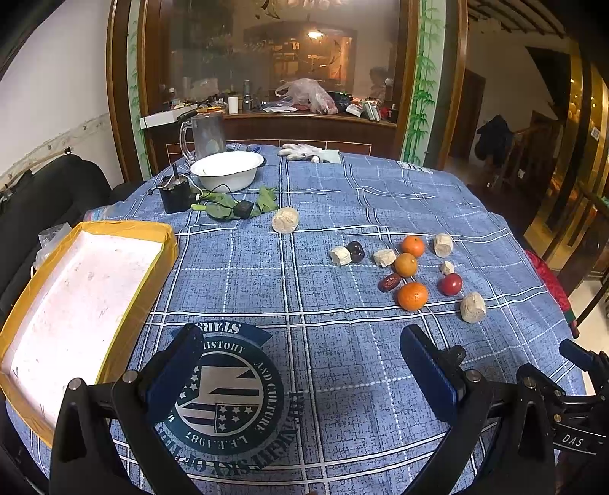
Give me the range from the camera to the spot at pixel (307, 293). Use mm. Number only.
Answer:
267
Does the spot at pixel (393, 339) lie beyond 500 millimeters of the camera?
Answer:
No.
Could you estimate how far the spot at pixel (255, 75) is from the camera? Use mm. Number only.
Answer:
848
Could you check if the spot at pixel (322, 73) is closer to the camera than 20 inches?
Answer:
No.
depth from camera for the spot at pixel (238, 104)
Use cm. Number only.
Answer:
84.9
